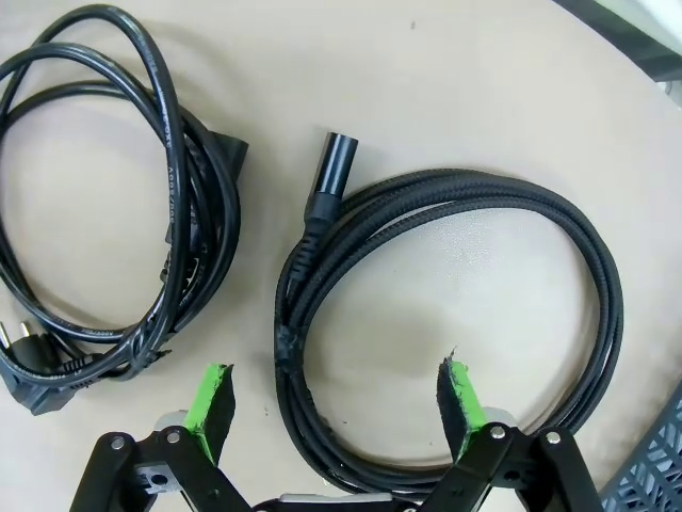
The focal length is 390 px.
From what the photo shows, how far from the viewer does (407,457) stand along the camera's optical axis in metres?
0.179

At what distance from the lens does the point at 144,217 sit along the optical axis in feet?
0.485

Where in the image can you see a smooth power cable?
(180, 180)

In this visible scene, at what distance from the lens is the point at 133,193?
0.145m

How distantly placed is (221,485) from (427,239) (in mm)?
114

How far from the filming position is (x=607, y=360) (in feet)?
0.510

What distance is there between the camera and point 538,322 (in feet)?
0.524

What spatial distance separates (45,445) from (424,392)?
9.83 inches

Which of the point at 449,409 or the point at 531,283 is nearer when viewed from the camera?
the point at 449,409

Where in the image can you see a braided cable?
[292,308]

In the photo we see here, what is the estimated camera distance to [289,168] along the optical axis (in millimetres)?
143

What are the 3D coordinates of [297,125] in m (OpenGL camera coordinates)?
(-0.016, 0.052, -0.139)

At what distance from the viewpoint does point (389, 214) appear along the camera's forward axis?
5.44 inches

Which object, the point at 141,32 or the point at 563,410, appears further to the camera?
the point at 563,410

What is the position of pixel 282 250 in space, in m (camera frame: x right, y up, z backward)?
(-0.023, 0.005, -0.151)

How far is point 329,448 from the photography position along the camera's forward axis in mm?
162

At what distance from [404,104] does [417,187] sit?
0.033m

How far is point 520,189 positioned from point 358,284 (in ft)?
0.242
